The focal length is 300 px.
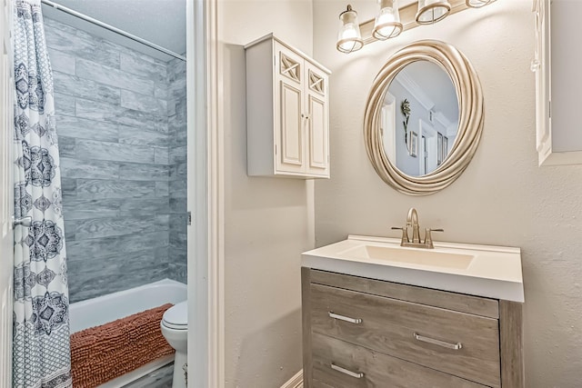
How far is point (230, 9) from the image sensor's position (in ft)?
4.48

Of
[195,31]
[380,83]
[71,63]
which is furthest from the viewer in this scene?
[71,63]

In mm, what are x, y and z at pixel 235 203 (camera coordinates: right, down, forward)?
(-253, 46, 1376)

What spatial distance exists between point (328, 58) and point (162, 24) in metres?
1.35

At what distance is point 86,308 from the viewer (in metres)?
2.27

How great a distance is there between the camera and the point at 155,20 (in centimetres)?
224

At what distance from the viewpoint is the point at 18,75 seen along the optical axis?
134 centimetres

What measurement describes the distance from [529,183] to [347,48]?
112 centimetres

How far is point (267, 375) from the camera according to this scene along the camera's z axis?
61.0 inches

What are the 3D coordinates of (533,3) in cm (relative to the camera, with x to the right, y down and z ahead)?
(101, -80, 125)

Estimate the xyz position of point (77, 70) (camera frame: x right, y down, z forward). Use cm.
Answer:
(-162, -94, 228)

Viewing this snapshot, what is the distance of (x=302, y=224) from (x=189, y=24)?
3.92ft

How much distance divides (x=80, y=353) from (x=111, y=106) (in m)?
1.83

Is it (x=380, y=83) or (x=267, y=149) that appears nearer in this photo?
(x=267, y=149)

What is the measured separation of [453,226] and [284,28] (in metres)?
1.41

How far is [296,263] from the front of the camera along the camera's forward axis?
1.80 m

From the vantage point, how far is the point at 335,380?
4.06ft

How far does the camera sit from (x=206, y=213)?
4.10 feet

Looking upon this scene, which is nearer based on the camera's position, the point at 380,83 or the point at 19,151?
the point at 19,151

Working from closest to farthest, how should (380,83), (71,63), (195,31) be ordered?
(195,31), (380,83), (71,63)

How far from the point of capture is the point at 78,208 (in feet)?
7.48

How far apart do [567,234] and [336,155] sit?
1143 mm

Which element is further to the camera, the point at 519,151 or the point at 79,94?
the point at 79,94
